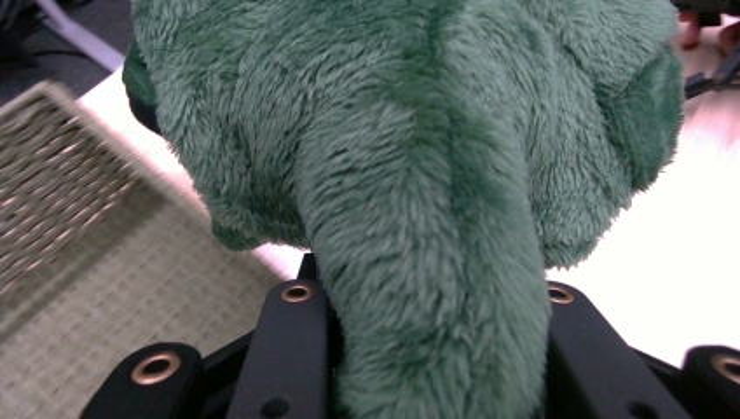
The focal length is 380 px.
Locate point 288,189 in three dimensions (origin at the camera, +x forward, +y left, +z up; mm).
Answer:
(80, 17, 4)

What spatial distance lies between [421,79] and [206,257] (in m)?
0.273

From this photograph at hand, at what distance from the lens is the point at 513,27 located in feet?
0.242

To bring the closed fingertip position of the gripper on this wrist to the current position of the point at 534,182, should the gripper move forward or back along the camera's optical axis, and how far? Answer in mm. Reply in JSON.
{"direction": "back", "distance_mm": 32}

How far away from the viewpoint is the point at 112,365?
266mm

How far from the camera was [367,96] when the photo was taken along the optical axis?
0.225ft

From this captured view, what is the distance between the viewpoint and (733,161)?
0.336 m

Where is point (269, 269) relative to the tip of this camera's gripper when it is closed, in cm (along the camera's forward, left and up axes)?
(17.7, 8.6, -4.0)

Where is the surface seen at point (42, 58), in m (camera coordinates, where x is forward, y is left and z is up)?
(1.319, 1.144, 0.529)

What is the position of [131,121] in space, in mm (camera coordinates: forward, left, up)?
(362, 228, 84)

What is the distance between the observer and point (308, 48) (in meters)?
0.072

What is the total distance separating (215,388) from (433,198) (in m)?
0.053

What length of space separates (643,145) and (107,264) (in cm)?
34.6

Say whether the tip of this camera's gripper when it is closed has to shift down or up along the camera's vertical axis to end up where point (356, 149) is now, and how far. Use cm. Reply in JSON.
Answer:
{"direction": "up", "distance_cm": 1.7}

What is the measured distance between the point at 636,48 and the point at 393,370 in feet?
0.273

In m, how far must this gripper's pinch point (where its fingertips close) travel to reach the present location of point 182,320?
0.235

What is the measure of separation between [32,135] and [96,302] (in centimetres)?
12.7

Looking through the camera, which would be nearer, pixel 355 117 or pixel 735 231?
pixel 355 117

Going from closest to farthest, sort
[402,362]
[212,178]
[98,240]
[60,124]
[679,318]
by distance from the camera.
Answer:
[402,362] < [212,178] < [60,124] < [679,318] < [98,240]

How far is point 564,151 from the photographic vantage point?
80 millimetres

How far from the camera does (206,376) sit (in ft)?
0.221

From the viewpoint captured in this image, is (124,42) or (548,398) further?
(124,42)

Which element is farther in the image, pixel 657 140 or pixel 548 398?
pixel 657 140

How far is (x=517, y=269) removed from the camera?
2.48 inches

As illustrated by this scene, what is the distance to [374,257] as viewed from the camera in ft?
0.211

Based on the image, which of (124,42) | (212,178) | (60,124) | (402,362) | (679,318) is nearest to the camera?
(402,362)

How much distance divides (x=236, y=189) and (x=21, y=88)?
1.685m
